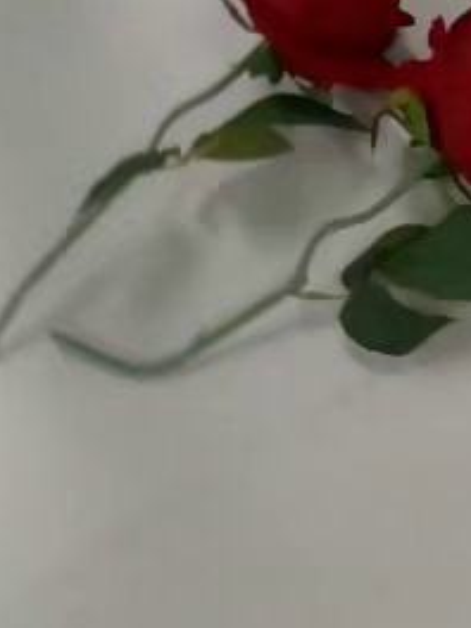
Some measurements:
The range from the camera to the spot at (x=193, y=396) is 470 millimeters.
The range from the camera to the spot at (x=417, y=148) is 453 millimeters.
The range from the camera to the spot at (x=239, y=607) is 423 millimeters.
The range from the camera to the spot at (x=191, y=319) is 485 millimeters.
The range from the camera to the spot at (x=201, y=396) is 469 millimeters.
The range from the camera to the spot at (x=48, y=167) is 570 millimeters.
